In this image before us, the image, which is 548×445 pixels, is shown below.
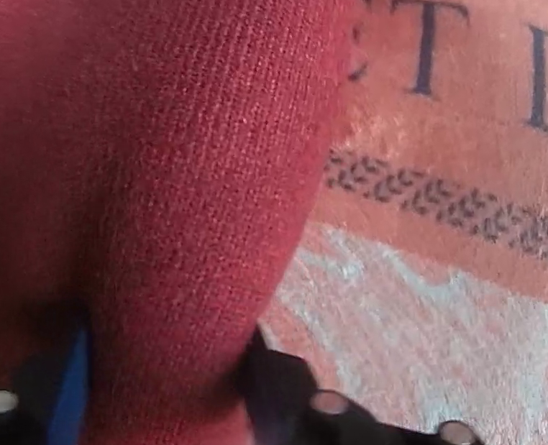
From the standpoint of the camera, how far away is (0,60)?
142 millimetres

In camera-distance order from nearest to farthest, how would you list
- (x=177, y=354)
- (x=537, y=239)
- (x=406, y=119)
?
(x=177, y=354) → (x=537, y=239) → (x=406, y=119)

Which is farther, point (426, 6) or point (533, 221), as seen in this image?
point (426, 6)

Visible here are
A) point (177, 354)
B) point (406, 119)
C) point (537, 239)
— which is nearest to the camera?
point (177, 354)

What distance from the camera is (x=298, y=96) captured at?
108 mm

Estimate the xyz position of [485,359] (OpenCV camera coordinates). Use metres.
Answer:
(0.072, 0.043, 0.129)

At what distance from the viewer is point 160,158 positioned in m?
0.10

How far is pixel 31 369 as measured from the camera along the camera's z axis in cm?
8.0

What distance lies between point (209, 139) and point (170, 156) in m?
0.01

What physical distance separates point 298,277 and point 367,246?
0.086 feet

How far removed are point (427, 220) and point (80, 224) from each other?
10.8cm

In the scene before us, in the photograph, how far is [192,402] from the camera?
10.2 cm

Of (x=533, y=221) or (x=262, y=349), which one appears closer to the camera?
(x=262, y=349)

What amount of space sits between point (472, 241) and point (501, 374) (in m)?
0.04

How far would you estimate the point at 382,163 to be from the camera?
0.15 m

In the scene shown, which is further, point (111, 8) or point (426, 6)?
point (426, 6)

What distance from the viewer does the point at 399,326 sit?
0.14 m

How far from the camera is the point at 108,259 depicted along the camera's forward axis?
0.332 feet

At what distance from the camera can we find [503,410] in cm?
12.4

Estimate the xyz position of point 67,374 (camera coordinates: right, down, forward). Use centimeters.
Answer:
(-4.2, 3.3, 8.1)

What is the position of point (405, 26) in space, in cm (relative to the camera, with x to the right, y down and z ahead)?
(5.4, -7.3, 15.2)

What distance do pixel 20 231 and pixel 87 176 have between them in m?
0.03

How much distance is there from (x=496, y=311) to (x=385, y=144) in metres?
0.07
